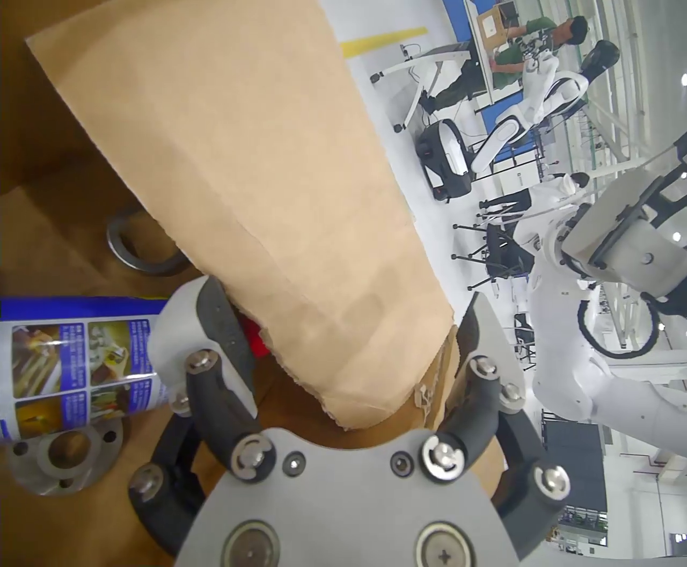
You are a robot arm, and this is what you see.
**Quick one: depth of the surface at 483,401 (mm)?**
73 mm

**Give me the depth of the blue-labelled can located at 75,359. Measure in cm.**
10.0 cm

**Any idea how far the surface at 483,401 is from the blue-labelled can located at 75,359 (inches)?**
6.1 in

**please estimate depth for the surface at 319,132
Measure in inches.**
4.7 in

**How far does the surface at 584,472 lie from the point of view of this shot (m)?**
3.402 m

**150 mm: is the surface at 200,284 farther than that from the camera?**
No

